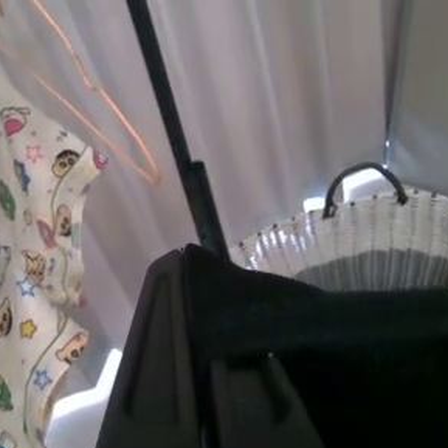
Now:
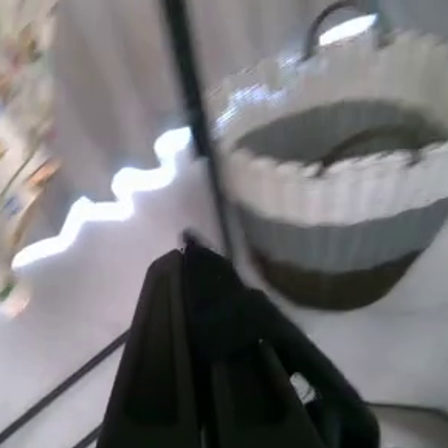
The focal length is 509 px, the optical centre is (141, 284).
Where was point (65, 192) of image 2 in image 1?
[100, 345]
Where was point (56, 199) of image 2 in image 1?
[91, 353]
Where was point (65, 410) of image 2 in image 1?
out of view
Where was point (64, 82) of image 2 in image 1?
[97, 241]
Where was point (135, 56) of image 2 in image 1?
[164, 213]
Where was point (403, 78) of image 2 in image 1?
[426, 231]
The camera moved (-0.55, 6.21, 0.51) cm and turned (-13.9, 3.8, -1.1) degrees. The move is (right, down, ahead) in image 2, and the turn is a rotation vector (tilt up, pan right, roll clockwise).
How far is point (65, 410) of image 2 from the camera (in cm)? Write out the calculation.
Match in image 1: out of view, so can't triangulate
Depth by eye ≈ 113.4 cm
